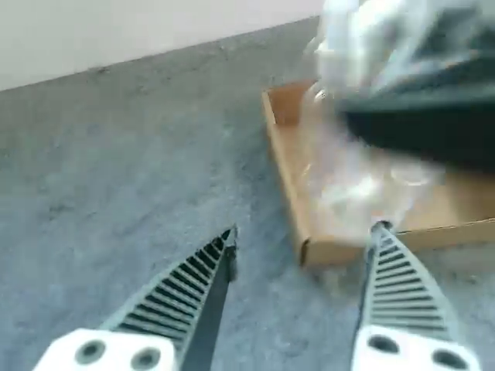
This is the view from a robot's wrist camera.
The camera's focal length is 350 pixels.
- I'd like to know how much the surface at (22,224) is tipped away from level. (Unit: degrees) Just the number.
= 0
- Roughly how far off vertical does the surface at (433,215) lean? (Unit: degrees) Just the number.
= 90
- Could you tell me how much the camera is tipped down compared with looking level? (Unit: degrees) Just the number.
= 54
